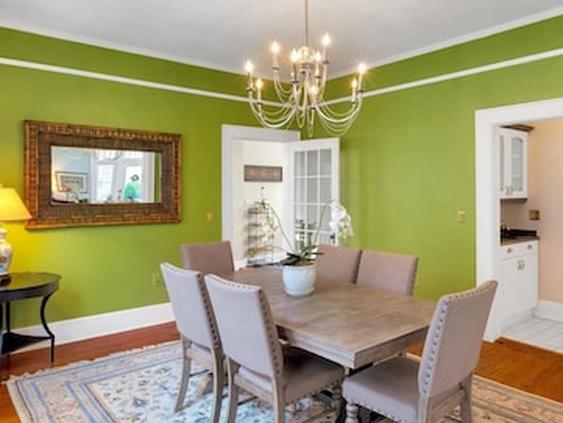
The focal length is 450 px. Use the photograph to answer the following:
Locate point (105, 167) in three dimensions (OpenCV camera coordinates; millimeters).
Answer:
(-1624, -413, 4303)

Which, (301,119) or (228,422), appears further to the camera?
(301,119)

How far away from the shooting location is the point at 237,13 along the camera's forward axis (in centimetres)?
344

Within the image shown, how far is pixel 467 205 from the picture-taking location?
400 centimetres

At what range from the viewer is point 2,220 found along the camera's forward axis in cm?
349

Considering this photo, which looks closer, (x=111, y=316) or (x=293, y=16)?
(x=293, y=16)

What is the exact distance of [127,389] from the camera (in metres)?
3.19

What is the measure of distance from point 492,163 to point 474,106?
20.8 inches

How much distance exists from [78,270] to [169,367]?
53.6 inches

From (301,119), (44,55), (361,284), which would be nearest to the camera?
(361,284)

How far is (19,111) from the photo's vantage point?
154 inches

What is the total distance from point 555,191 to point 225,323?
4087mm

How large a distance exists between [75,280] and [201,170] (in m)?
1.59

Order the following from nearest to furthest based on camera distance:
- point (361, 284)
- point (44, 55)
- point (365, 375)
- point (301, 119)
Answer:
point (365, 375) → point (361, 284) → point (44, 55) → point (301, 119)

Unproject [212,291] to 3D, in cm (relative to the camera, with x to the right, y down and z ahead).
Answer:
(-33, 39, 227)

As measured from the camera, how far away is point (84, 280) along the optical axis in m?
4.25

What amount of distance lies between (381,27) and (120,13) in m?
2.09

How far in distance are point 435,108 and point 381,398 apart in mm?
3018

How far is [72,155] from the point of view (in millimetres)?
4141

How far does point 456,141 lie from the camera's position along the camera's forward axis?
4072mm

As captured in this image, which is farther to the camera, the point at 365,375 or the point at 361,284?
the point at 361,284

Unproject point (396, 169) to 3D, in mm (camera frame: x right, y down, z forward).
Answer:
(1209, -442, 4621)

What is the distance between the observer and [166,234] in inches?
184
